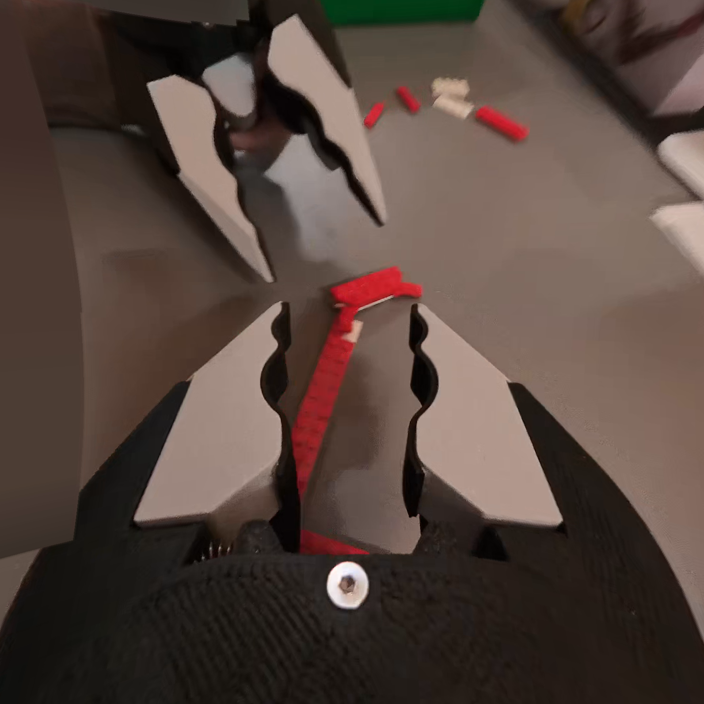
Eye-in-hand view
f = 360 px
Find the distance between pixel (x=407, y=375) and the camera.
~0.206 m
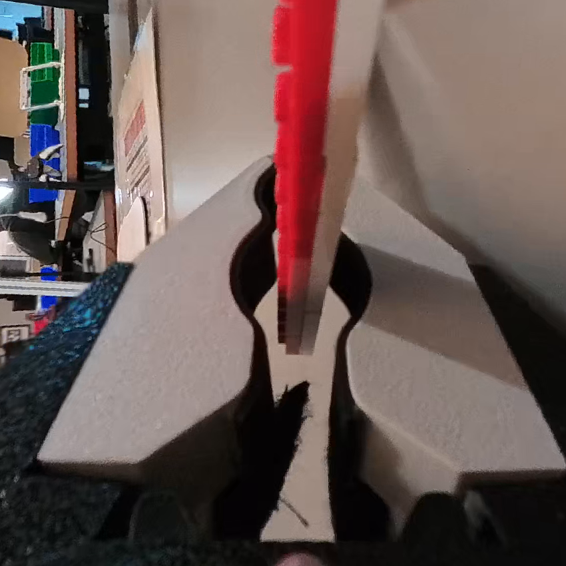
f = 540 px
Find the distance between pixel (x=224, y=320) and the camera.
~0.085 m
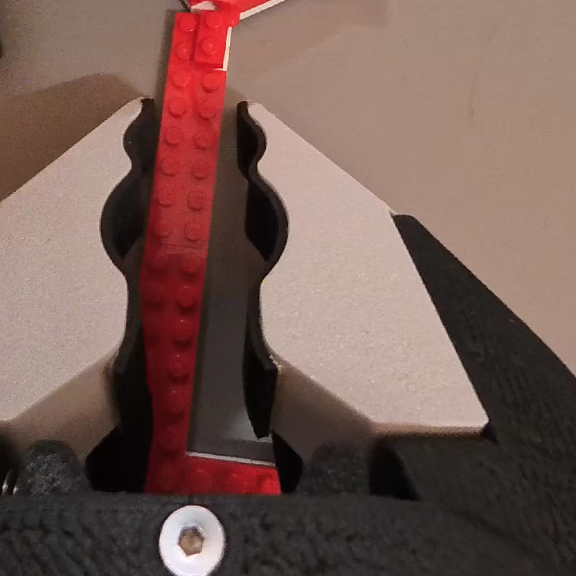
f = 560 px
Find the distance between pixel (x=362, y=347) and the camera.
~0.079 m
